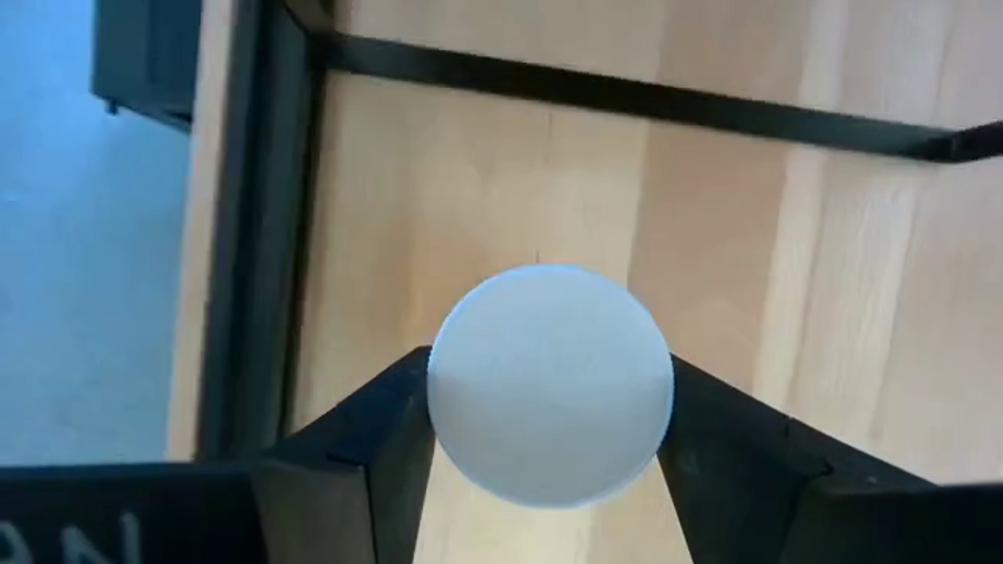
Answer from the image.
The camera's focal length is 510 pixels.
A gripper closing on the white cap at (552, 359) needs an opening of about 0.043 m.
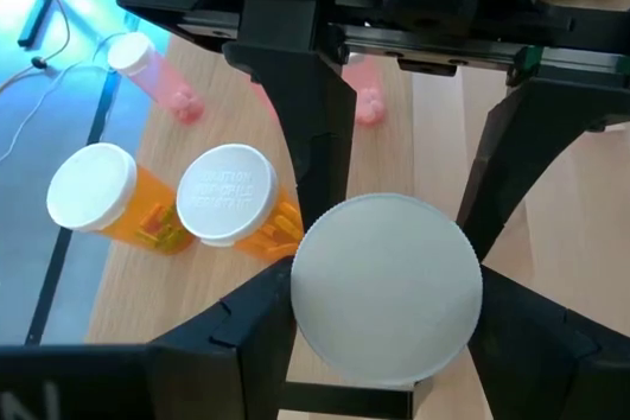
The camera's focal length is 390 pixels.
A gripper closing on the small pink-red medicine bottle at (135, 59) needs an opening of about 0.023 m.
